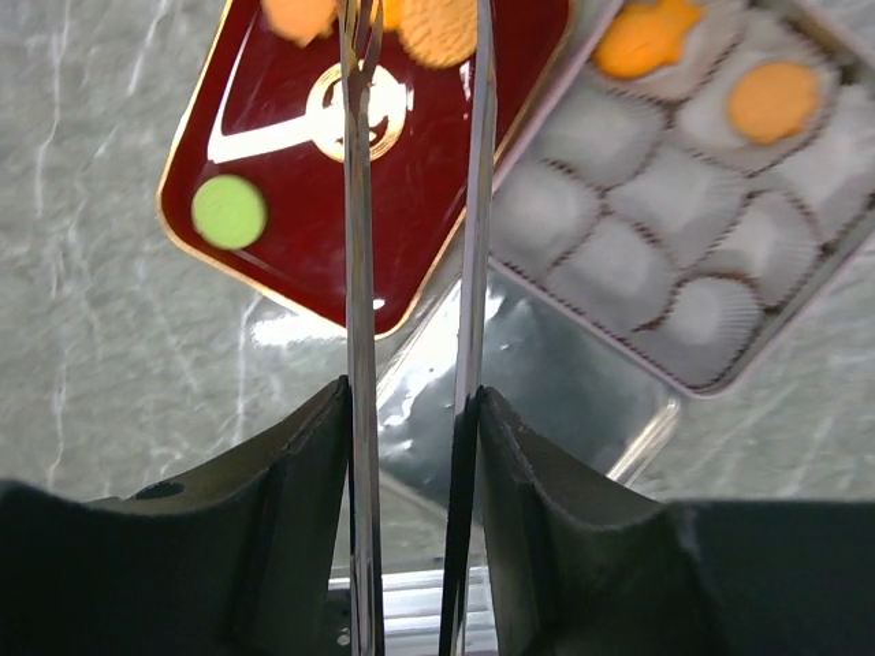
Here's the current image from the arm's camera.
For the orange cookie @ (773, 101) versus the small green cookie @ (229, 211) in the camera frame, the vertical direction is up.
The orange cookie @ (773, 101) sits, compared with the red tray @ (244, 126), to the right in the photo.
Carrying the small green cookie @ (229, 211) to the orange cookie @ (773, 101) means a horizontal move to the right in the frame.
